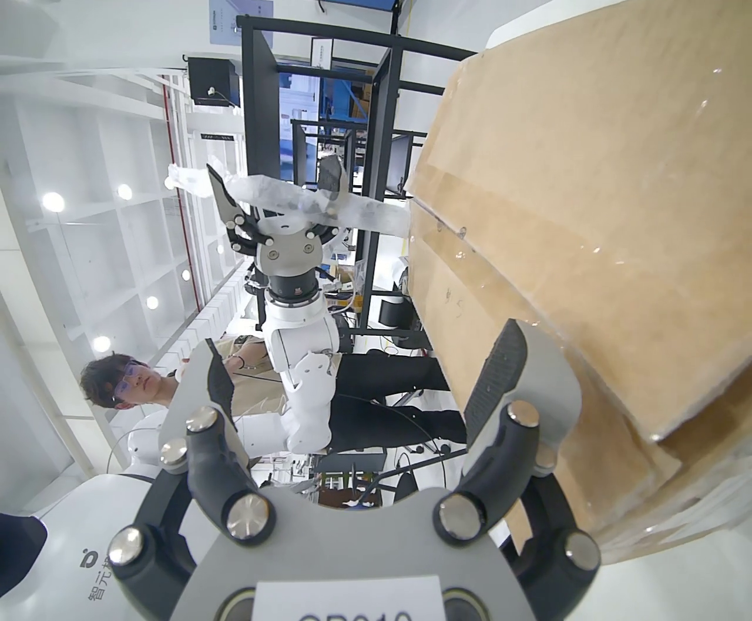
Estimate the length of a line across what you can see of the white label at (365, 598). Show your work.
True size ≈ 3.1 cm
Edges: (255, 598), (442, 598)
Apparent size = 442 - 255 = 187 px
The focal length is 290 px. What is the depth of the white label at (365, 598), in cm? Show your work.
Depth = focal length · true size / apparent size = 290 · 3.1 / 187 = 4.8 cm
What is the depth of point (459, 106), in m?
0.229
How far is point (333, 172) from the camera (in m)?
0.278
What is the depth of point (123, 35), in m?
2.564
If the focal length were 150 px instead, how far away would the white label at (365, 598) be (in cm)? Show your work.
Depth = focal length · true size / apparent size = 150 · 3.1 / 187 = 2.5 cm
